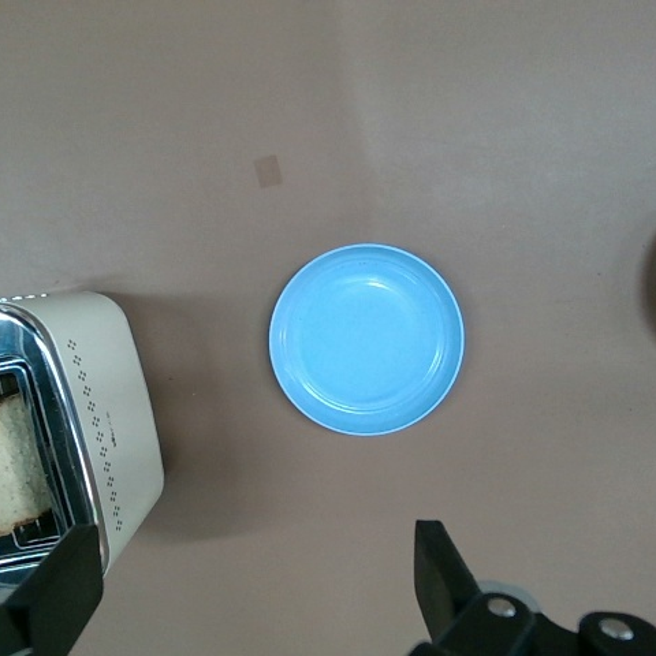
Which horizontal direction in the frame should the gripper slide to get away from the toaster?
right
What camera-frame translation would place the blue plate at (365, 327) exactly where the toaster at (55, 349) is (left/right, up/down, forward/back)? Give it in centimeters. Use signs: + is right and up and forward.
(-26, -2, -15)
